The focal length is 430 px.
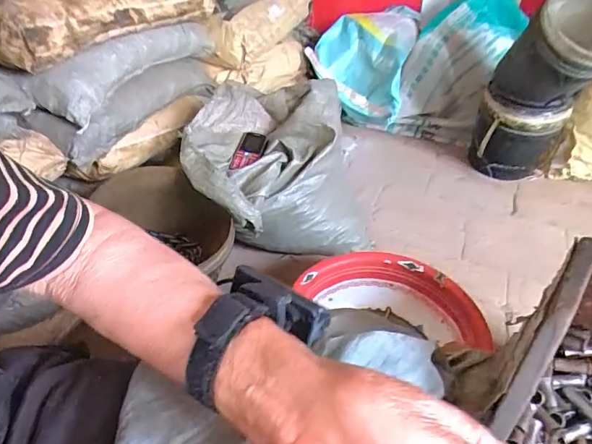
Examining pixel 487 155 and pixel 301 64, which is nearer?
pixel 487 155

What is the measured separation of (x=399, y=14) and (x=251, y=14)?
24.19 inches

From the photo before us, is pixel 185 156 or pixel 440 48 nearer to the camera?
pixel 185 156

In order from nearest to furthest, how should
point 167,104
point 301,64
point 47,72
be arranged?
point 47,72 → point 167,104 → point 301,64

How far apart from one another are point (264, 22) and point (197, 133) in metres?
0.44

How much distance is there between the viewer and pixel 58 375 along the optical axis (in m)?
0.35

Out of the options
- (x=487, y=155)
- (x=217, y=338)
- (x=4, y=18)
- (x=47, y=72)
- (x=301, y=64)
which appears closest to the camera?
(x=217, y=338)

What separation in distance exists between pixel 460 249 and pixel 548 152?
47.9cm

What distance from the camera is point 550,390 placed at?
1.124 ft

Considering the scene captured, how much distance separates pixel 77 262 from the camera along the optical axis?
282 mm

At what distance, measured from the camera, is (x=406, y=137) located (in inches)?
60.15

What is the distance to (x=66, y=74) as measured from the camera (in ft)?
2.50

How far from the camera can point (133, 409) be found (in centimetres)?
31.0

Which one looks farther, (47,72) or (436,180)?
(436,180)

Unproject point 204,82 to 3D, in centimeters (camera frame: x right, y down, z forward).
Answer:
(-25.1, -37.9, 116.3)

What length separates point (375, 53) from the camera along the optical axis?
1.42m

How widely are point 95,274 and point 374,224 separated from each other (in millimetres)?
967

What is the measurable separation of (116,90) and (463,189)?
3.253 feet

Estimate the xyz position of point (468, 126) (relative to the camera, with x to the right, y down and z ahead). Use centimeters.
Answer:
(57.5, -32.2, 148.6)

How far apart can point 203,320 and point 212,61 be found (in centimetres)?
107.1

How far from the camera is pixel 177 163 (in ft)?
2.74

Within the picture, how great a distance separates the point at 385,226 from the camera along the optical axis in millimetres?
1175

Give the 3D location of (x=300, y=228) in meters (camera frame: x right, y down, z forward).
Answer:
(0.009, 0.015, 0.960)
